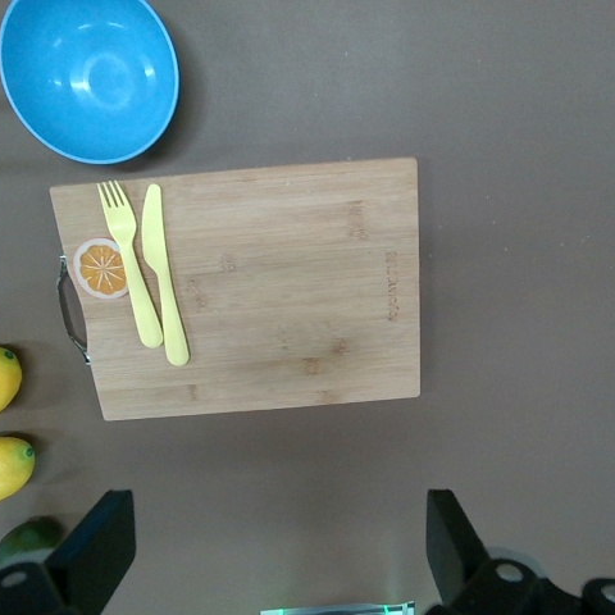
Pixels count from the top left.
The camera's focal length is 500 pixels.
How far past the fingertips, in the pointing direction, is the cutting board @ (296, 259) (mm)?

308 mm.

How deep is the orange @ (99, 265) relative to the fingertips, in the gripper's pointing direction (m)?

0.300 m.

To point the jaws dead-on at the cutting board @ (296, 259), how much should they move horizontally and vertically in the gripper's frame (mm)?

5 mm left and 85 mm up.

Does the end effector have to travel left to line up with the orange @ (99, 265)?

Yes.

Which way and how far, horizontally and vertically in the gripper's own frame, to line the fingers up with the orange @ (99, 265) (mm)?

187 mm left and 80 mm up.

